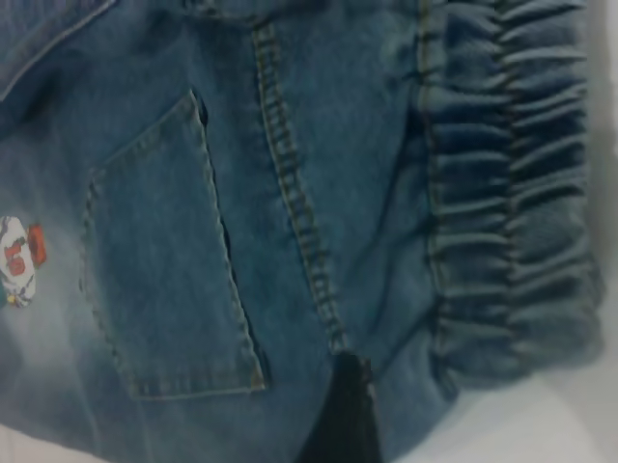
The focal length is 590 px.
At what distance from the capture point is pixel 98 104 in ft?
0.931

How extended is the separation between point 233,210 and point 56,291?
0.172 m

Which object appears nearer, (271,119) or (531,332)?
(531,332)

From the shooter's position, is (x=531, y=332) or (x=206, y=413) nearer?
(x=531, y=332)

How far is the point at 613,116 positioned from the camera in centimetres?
14.9

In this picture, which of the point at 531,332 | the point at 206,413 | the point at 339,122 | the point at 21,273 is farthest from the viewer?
the point at 21,273

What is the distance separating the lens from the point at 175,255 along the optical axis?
0.845ft

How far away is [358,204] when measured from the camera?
0.602 feet

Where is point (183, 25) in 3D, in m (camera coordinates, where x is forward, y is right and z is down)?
(0.229, -0.046, -0.082)

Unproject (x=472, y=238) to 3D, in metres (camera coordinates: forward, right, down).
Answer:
(0.149, 0.043, 0.001)

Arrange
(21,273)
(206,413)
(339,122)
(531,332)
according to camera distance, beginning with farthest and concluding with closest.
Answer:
(21,273), (206,413), (339,122), (531,332)

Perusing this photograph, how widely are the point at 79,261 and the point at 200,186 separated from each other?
119 mm

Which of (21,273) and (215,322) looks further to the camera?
(21,273)

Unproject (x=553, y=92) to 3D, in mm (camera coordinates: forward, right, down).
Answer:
(141, 59, -34)

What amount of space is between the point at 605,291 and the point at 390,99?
0.254 feet

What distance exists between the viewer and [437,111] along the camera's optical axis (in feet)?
0.518

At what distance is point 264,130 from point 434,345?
3.86 inches

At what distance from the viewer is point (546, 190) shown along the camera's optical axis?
0.453ft

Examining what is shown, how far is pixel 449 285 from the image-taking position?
0.153 meters

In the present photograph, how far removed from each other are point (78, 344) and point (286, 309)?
0.173m

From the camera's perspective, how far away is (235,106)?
21.6cm

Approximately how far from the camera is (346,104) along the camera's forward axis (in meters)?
0.182

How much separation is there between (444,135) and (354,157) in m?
0.033
